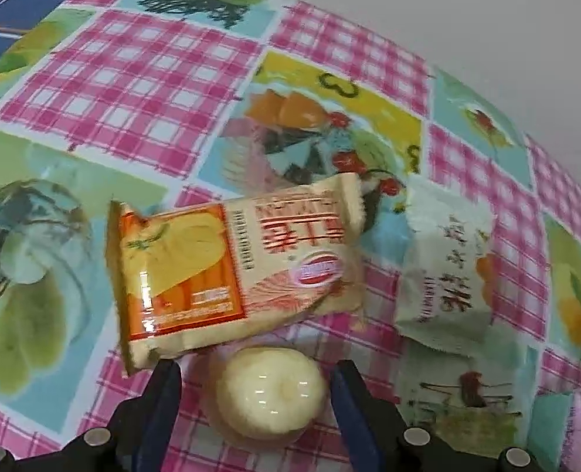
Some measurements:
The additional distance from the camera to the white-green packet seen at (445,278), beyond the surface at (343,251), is 30 mm.
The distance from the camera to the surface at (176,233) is 119 mm.
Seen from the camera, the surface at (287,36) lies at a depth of 228 mm.
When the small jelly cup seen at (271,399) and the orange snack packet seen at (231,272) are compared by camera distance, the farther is the orange snack packet.
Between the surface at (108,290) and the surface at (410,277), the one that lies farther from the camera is the surface at (410,277).
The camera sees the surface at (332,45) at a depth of 238 mm.
